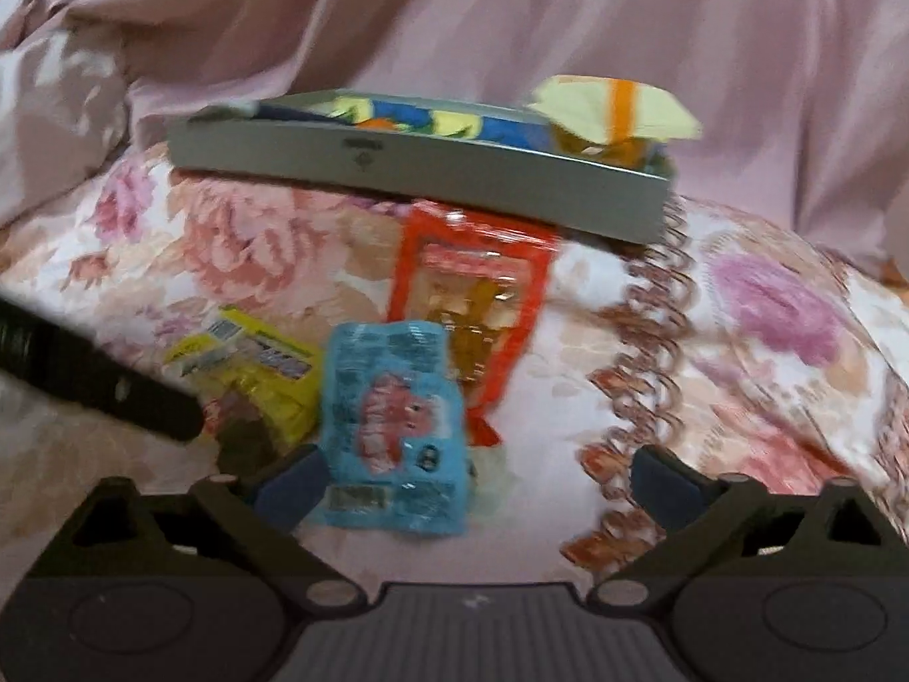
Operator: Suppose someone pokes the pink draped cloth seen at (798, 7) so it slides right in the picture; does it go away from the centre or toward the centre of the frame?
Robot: away from the centre
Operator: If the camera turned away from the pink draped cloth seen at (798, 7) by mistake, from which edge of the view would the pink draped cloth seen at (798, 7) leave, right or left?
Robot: right
